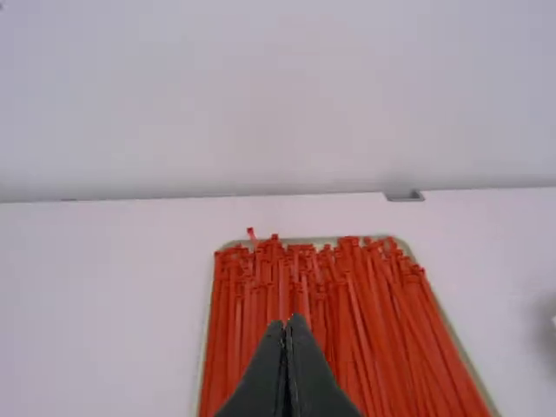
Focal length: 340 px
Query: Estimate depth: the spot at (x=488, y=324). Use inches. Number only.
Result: 14.9
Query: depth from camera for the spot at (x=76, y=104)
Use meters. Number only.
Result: 0.492
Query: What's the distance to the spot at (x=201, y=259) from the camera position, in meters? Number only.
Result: 0.451
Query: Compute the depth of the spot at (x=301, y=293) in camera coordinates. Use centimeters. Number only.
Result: 39.1
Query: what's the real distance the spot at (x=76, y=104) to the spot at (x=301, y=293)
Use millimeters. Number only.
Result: 422
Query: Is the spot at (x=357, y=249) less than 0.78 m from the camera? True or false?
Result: True.
